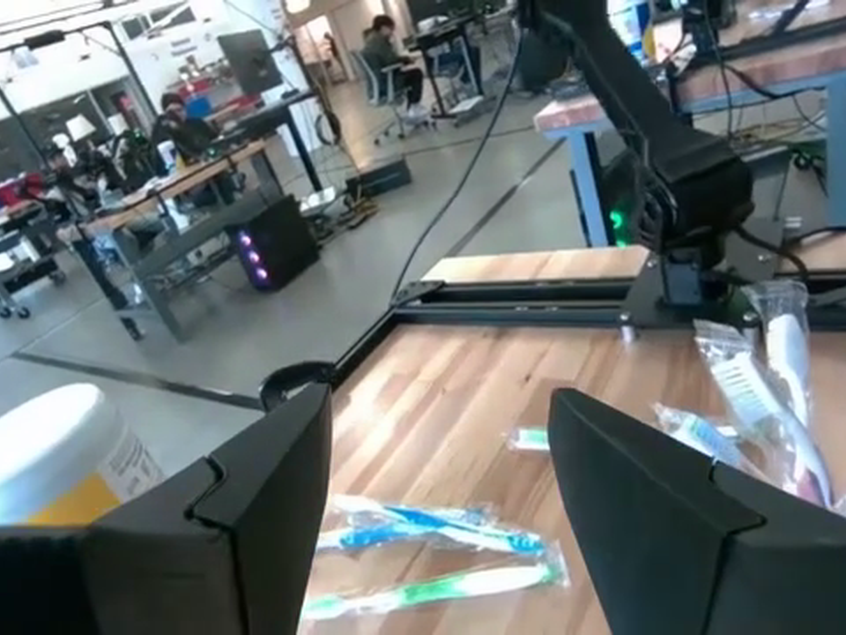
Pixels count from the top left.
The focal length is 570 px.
Operator: Check the distance from my fingertips to the white lid @ (29,457).
a. 32 centimeters
b. 65 centimeters
Robot: a.
Operator: How far is the toothbrush @ (512,579) displaced sideways from the gripper fingers?
a. right: 7 centimeters
b. left: 7 centimeters
Robot: a.
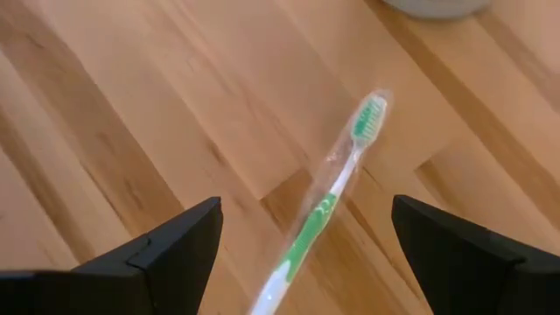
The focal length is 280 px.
Operator: Check the distance from my fingertips to the toothbrush.
a. 3 centimeters
b. 9 centimeters
c. 5 centimeters
Robot: b.
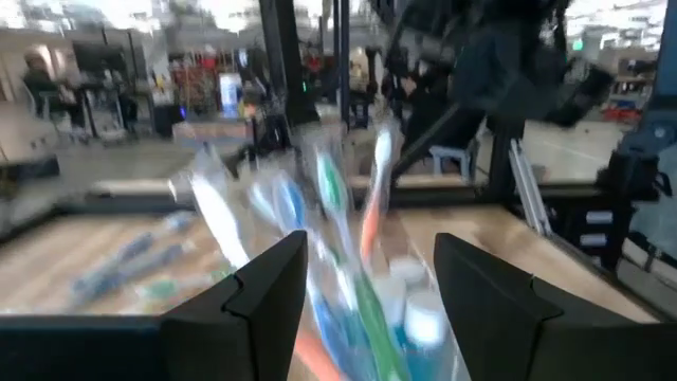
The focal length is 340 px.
Operator: Check the distance from my fingertips to the toothbrush @ (384,141).
a. 33 centimeters
b. 20 centimeters
Robot: b.
